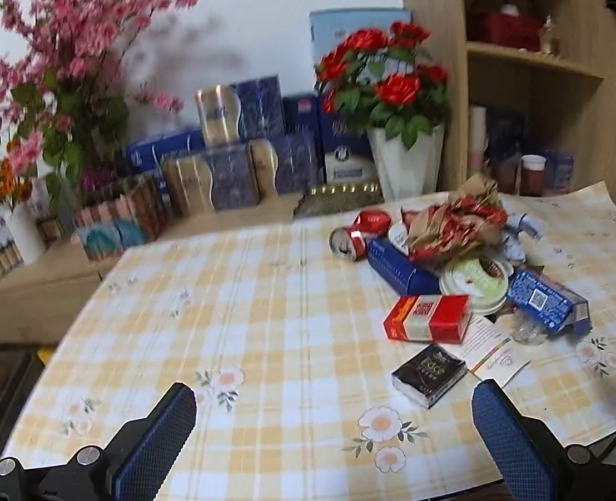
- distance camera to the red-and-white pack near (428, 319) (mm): 335
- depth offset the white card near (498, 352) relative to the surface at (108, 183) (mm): -580
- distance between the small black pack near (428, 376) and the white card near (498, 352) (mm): 84
